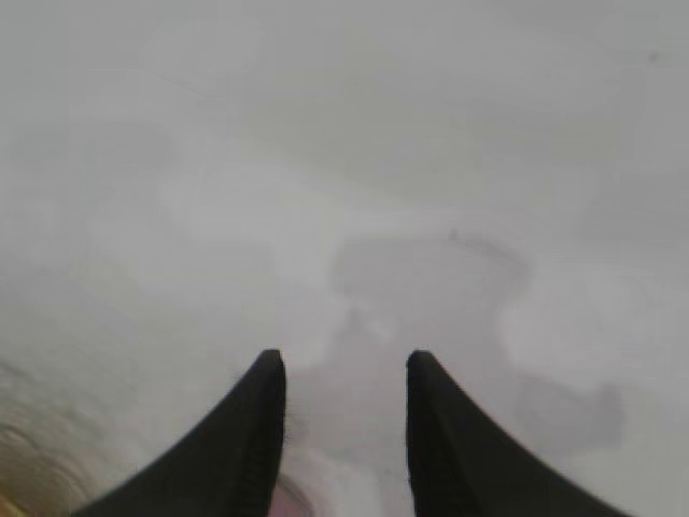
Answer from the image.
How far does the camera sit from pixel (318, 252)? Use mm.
265 millimetres
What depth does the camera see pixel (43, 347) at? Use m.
0.290 metres
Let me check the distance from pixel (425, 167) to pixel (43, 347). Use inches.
8.5 inches
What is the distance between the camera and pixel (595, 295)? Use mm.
243 millimetres
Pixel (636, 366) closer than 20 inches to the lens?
Yes
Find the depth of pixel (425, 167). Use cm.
26.2 centimetres
